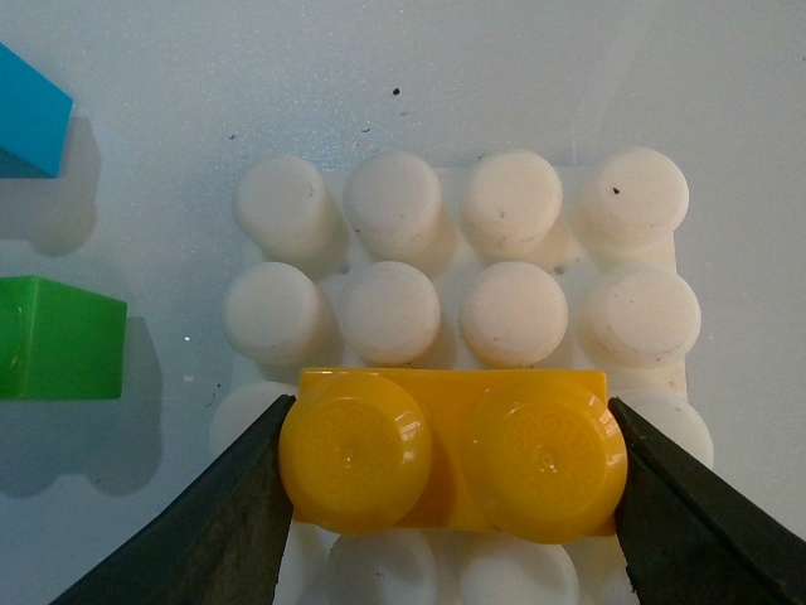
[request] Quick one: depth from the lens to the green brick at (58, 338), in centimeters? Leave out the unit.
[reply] 12.9
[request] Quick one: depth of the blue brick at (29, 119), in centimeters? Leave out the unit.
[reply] 15.8
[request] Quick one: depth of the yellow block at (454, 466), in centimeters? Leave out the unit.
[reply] 8.9
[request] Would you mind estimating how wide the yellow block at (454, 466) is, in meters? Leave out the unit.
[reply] 0.028
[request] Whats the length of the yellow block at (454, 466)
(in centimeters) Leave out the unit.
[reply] 5.5
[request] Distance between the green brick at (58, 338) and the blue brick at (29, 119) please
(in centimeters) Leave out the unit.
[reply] 8.0
